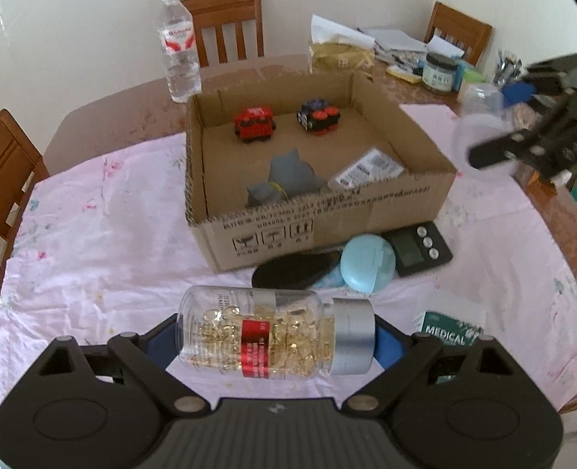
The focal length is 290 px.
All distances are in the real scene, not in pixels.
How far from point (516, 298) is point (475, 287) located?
59mm

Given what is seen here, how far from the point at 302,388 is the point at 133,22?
4.444 ft

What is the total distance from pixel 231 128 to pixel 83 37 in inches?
43.71

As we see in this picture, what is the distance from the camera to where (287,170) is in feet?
0.90

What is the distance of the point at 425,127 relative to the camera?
0.42 meters

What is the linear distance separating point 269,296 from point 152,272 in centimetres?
18.6

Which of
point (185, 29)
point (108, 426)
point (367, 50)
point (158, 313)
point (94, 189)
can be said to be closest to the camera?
point (108, 426)

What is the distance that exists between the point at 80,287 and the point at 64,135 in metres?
0.42

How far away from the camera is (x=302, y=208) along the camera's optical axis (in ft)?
0.74

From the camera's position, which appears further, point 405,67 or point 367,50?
point 405,67

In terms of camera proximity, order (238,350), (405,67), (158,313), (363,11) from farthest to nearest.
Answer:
(363,11) → (405,67) → (158,313) → (238,350)

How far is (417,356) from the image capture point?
0.256 feet

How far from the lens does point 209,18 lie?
911 mm

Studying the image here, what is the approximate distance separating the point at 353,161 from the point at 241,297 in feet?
0.88

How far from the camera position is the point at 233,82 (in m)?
0.52

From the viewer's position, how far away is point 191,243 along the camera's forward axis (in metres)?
0.29

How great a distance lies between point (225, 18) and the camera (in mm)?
930

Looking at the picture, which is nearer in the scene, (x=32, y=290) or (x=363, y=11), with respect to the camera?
(x=32, y=290)

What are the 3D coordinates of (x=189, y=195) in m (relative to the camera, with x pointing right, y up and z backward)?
(-0.080, 0.032, -0.227)

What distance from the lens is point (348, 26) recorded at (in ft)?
3.75

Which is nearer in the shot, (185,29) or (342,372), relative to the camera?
(342,372)

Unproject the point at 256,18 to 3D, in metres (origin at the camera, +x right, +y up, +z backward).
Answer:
(-0.121, 0.891, -0.966)

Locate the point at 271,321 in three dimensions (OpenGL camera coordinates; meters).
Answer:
(-0.007, -0.037, -0.122)
